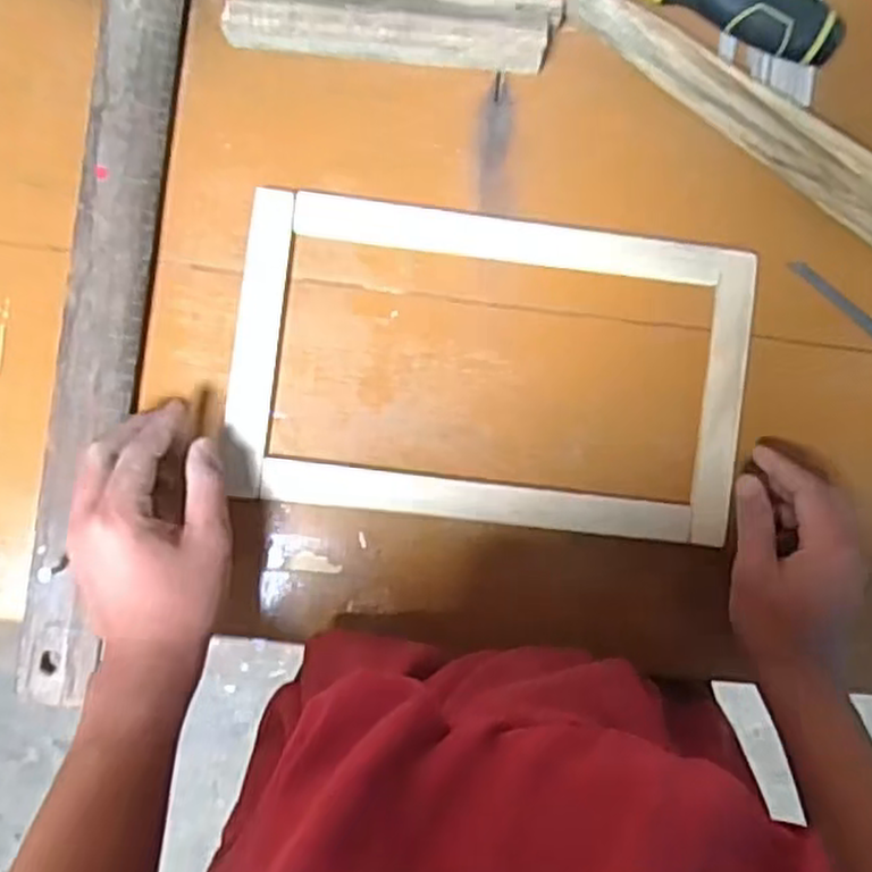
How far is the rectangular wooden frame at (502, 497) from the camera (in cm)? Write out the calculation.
Endpoints: (234, 339), (743, 399)
Real span ≈ 35.4 cm
Apparent span = √((743 − 234)² + (399 − 339)²) = 513 px
Focal length ≈ 830 px
Distance from the camera = focal length × real span ÷ apparent span = 830 × 35.4 ÷ 513 = 57.3 cm
